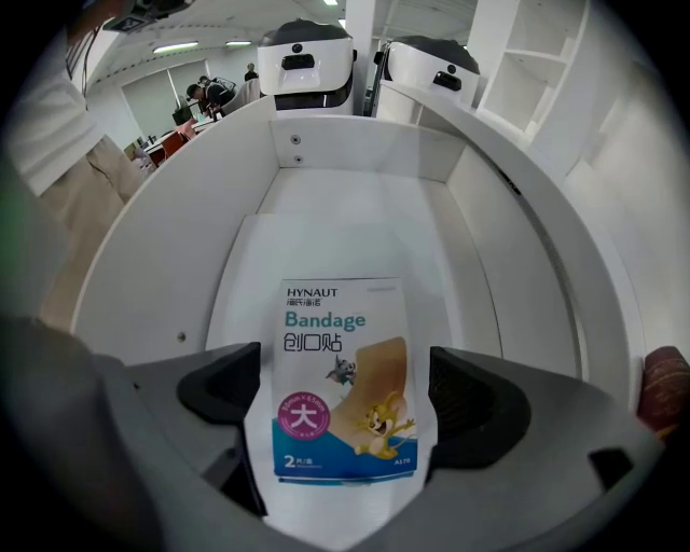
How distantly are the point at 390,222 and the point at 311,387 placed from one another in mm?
174

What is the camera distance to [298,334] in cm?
9.6

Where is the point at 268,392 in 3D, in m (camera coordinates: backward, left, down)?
(-0.089, 0.051, 0.084)

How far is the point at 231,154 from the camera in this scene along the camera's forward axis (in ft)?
0.403

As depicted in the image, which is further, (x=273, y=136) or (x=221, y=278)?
(x=273, y=136)

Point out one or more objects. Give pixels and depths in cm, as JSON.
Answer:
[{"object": "small bandage packet", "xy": [343, 377], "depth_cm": 8.6}, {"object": "drawer", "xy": [367, 146], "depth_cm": 20.1}]

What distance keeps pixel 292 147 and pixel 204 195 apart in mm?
163

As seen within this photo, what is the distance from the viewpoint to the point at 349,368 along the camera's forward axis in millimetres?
88

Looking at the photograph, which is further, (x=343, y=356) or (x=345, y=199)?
(x=345, y=199)

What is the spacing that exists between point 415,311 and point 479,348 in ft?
0.258

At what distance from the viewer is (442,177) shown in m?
0.227

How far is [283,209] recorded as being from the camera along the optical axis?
18.7 centimetres

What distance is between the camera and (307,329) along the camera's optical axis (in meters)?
0.099

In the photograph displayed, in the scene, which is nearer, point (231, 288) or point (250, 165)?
point (231, 288)

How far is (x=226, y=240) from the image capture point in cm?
14.0

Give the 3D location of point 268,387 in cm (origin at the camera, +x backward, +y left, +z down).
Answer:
(-9.1, 5.1, 8.0)

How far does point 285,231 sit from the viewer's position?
0.512 ft

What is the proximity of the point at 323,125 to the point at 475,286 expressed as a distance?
27.8 cm
